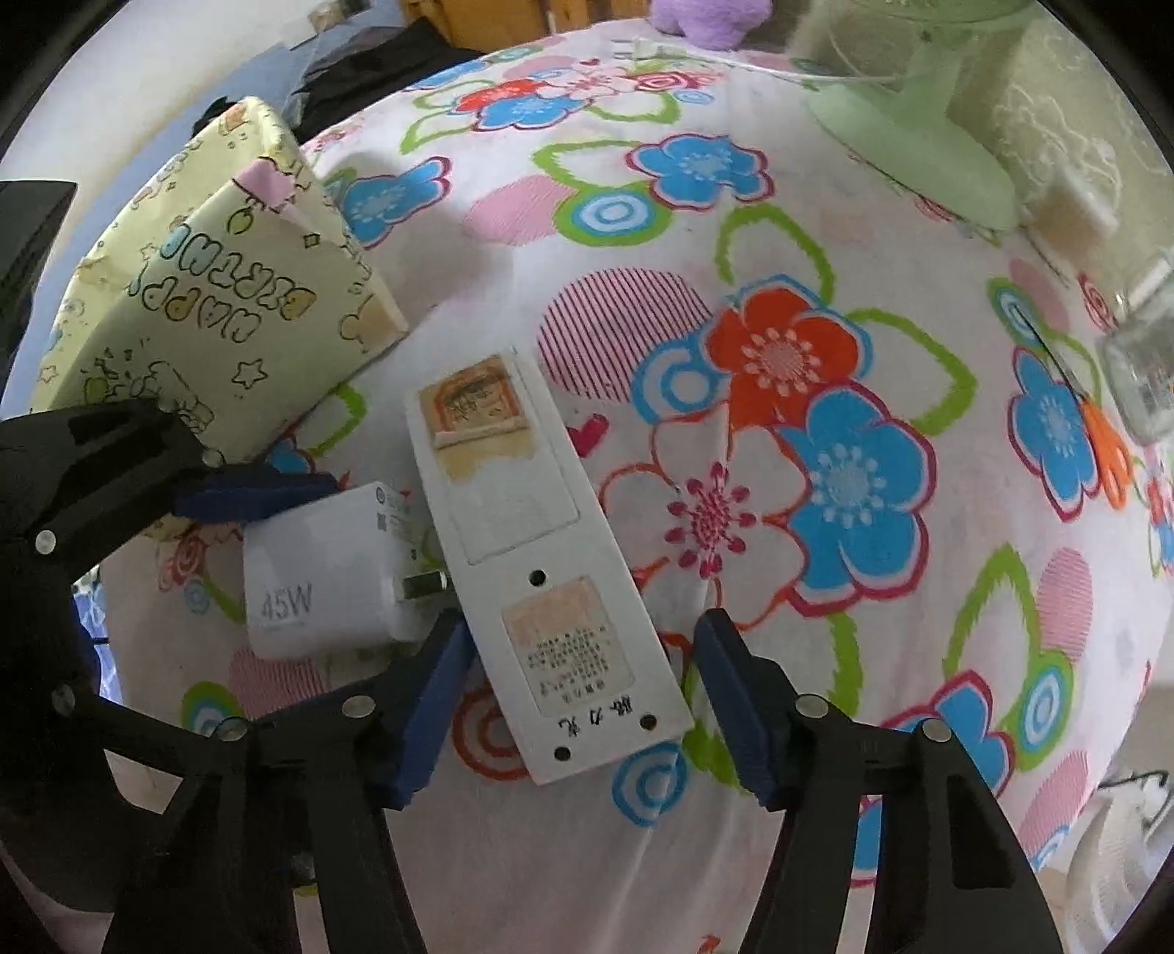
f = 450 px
With the gripper opened to 7.2 centimeters, will the power strip fit between the fingers? Format: JSON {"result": true}
what depth is the charger at
(in cm) Format: JSON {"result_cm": 11.3}
How far does the power strip lie from the point of view of this shot? (in cm) Format: JSON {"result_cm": 11.3}
